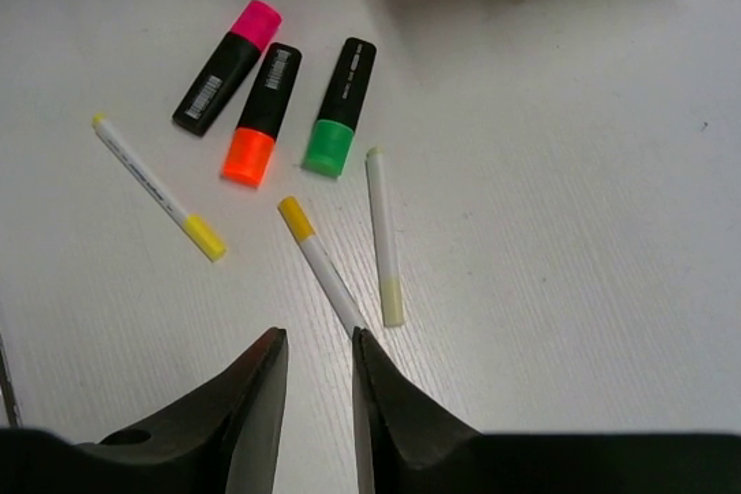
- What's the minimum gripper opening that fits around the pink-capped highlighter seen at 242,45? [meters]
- 0.027 meters
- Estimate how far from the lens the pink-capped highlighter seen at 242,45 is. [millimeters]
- 361 millimeters
